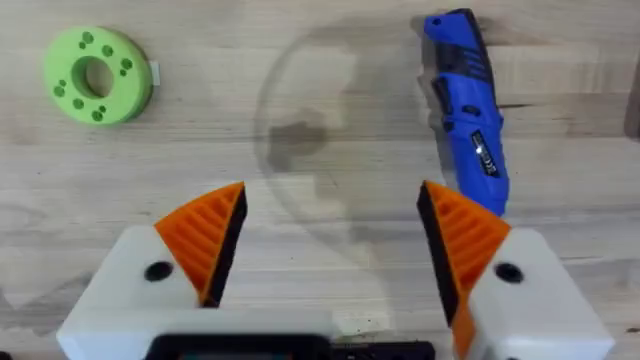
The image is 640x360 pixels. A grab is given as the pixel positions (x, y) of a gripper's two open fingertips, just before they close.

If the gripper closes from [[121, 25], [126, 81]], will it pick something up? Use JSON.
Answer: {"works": false, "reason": "finger_hits_object"}

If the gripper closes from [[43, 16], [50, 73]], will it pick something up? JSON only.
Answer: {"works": false, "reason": "finger_hits_object"}

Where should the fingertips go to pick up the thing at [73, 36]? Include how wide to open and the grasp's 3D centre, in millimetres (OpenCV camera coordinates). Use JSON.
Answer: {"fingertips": [[95, 17], [102, 73]], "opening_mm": 50, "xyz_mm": [-210, -120, 340]}

